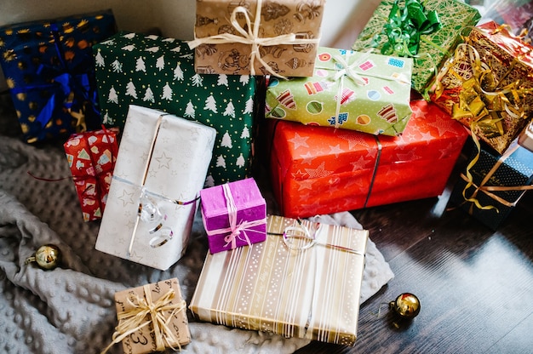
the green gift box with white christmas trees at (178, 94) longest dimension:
1 foot
